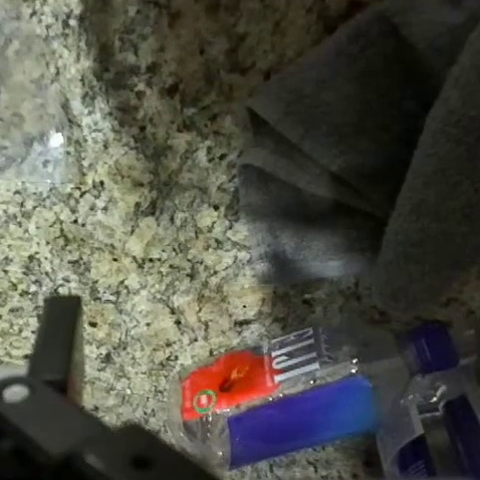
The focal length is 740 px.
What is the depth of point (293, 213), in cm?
41.5
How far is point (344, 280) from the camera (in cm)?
46.4
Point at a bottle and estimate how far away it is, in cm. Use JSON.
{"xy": [293, 393], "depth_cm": 45.4}
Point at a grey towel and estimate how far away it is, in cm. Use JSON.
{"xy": [428, 127], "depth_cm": 33.0}
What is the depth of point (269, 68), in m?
0.385
